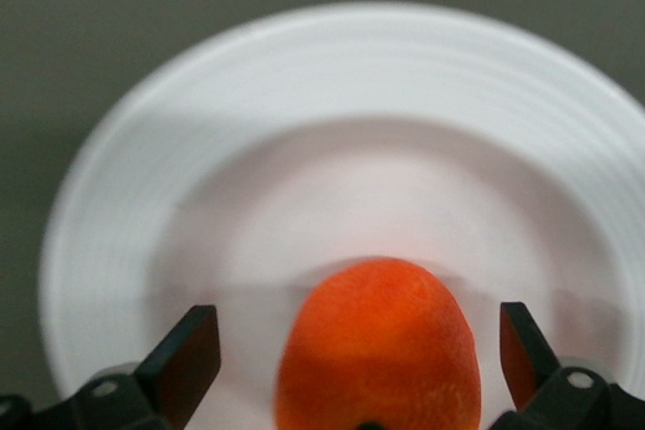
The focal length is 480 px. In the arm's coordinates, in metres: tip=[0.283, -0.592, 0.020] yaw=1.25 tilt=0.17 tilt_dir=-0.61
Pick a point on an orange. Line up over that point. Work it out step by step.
Orange: pixel (380, 368)
Going straight down, the gripper lands at: (361, 335)
Error right in the picture ≈ 0.009 m
Error up in the picture ≈ 0.014 m (as if seen from straight overhead; perspective puts the point's pixel below the landing spot)
Picture right, in the arm's axes = (cos(yaw), sin(yaw)) = (cos(1.25), sin(1.25)) = (0.315, 0.949)
Picture up, in the arm's axes = (-sin(yaw), cos(yaw)) = (-0.949, 0.315)
Move = error right · picture right + error up · picture up = 0.009 · (0.315, 0.949) + 0.014 · (-0.949, 0.315) = (-0.010, 0.013) m
Target = tip + move = (0.283, -0.592) + (-0.010, 0.013) = (0.273, -0.579) m
Distance to move = √((-0.010)² + 0.013²) = 0.016 m
Lined up to begin with (within 0.02 m)? 0.016 < 0.02, so yes
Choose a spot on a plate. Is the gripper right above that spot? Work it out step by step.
Plate: pixel (317, 141)
Going straight down, the gripper lands at: (361, 335)
Error right in the picture ≈ -0.012 m
Error up in the picture ≈ 0.067 m
Picture right, in the arm's axes = (cos(yaw), sin(yaw)) = (cos(1.25), sin(1.25)) = (0.315, 0.949)
Picture up, in the arm's axes = (-sin(yaw), cos(yaw)) = (-0.949, 0.315)
Move = error right · picture right + error up · picture up = -0.012 · (0.315, 0.949) + 0.067 · (-0.949, 0.315) = (-0.067, 0.010) m
Target = tip + move = (0.283, -0.592) + (-0.067, 0.010) = (0.216, -0.582) m
Distance to move = √((-0.067)² + 0.010²) = 0.068 m
Lined up (within 0.02 m)? 0.068 ≥ 0.02, so no
